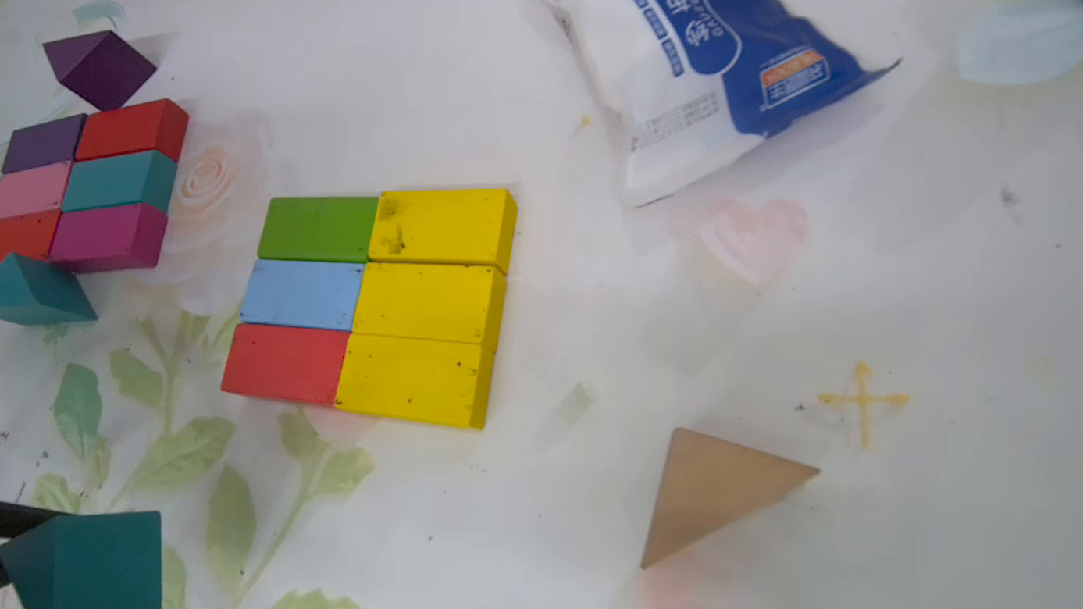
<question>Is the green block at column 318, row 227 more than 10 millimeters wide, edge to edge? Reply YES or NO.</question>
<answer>YES</answer>
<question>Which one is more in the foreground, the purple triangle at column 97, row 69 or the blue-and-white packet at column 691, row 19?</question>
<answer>the blue-and-white packet</answer>
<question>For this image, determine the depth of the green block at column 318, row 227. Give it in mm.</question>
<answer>Estimated at 241 millimeters.</answer>
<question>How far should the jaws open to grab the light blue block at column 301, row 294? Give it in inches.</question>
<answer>I'd estimate 1 inch.</answer>
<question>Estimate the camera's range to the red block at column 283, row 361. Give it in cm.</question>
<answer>I'd estimate 23 centimeters.</answer>
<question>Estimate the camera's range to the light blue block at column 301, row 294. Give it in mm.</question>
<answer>Close to 234 millimeters.</answer>
